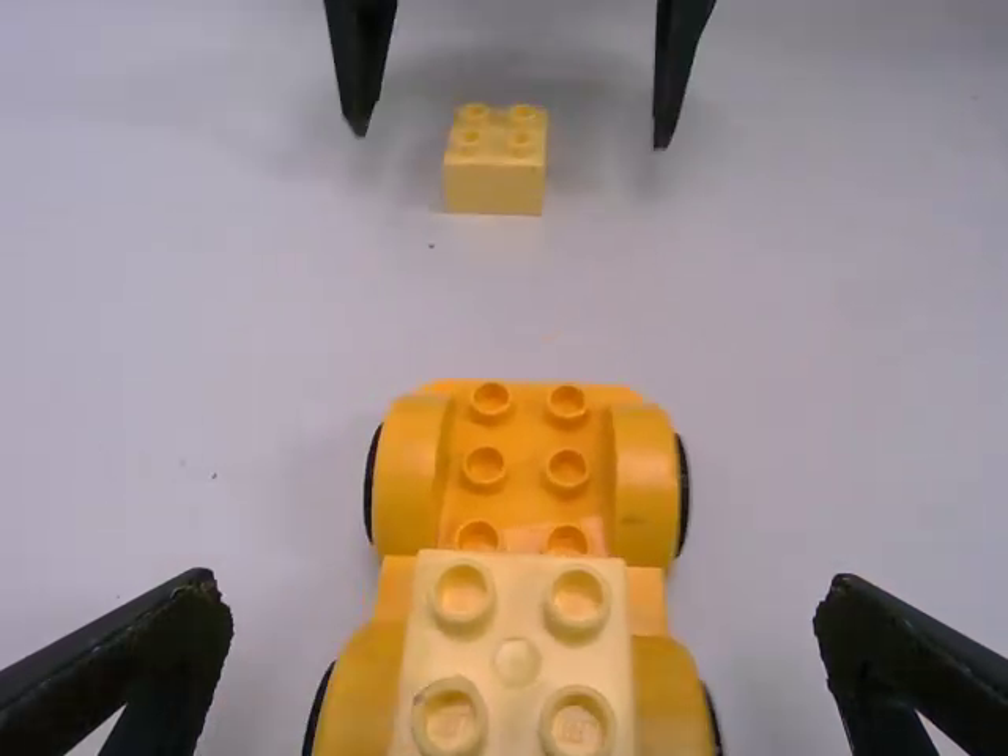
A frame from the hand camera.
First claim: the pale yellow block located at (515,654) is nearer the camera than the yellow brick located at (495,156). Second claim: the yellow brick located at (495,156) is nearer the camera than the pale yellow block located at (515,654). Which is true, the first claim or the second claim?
the first claim
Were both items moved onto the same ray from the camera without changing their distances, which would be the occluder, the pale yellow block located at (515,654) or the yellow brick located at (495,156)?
the pale yellow block
